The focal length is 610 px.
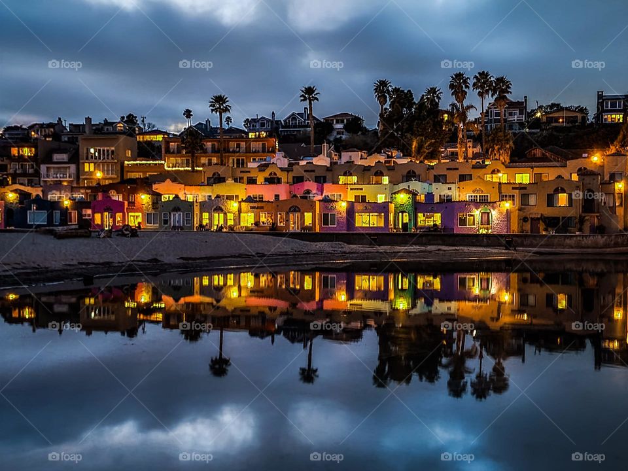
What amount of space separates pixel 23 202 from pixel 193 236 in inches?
1073

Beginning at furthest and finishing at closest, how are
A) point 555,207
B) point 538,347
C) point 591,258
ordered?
point 555,207
point 591,258
point 538,347

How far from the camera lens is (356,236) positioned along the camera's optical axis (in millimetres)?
53625

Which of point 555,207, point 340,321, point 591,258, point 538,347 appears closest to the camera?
point 538,347

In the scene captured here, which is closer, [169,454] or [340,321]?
[169,454]

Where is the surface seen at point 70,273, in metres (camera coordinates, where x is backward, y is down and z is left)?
(-31.77, 2.00, 12.71)

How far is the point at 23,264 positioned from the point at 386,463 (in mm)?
27124

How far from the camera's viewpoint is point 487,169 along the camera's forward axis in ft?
216

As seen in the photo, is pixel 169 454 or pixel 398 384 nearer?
pixel 169 454

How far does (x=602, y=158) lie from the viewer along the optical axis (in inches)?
2596

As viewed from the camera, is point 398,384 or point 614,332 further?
point 614,332

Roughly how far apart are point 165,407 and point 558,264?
37320mm

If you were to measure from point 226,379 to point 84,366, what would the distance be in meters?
3.85

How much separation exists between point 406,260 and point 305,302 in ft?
70.4

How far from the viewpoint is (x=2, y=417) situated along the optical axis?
11.6 meters

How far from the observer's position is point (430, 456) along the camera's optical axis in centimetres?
1024

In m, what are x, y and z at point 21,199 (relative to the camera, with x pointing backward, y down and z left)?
(-64.25, -3.83, 30.88)

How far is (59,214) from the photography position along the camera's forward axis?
2522 inches

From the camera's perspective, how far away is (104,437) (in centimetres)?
1084

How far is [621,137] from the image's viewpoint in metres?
79.0

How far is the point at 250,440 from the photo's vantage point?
1080 centimetres

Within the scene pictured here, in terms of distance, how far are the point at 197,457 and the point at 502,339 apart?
11.4 meters

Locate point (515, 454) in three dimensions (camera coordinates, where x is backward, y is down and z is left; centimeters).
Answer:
(-1034, 371, -342)
